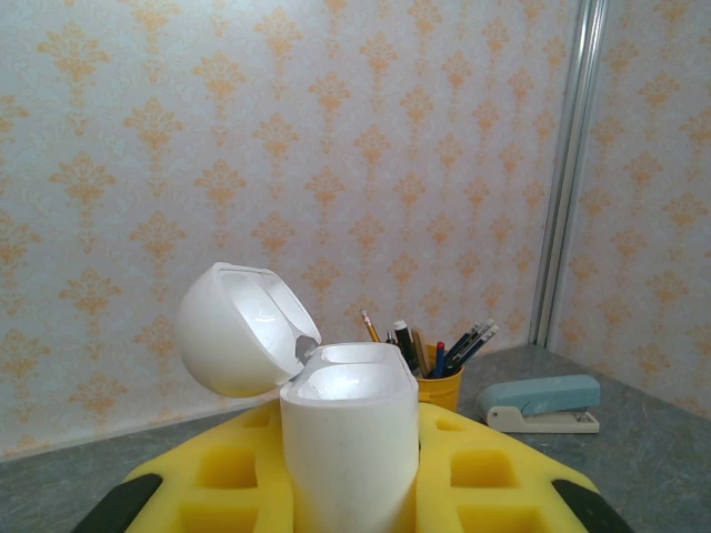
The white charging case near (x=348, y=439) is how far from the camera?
6 centimetres
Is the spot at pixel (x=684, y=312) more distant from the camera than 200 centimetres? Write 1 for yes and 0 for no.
0
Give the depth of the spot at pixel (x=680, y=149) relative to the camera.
67 centimetres
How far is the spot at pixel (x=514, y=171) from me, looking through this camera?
77 centimetres
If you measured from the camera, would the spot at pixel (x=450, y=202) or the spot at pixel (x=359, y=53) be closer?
The spot at pixel (x=359, y=53)
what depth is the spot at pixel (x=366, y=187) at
63 centimetres
